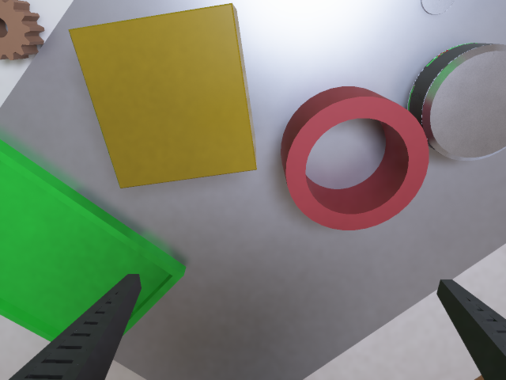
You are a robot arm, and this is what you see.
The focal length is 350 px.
Q1. The can — how much sideways and how much up or down to line up?
A1. 5.3 inches to the right, 1.5 inches up

Q2. Measured only along the gripper's pointing direction, how far away from the fingertips is the can?
A2. 6.2 inches

Q3. how much further forward from the fingertips to the spot at pixel (272, 269)
A3. 7.4 inches

Q4. What's the lateral misalignment of the box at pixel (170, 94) relative to the jaws?
A4. 2.6 inches to the left

Q5. Depth to the box, please.
A5. 8.4 inches

Q6. right of the claw: the gear? Yes or no?
A6. No

Q7. how far to the tray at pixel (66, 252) from the fingertips
A7. 11.4 inches

Q8. Does the hand's line of travel pass the roll of tape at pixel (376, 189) at a distance of 1.8 inches or less? Yes or no?
A8. No

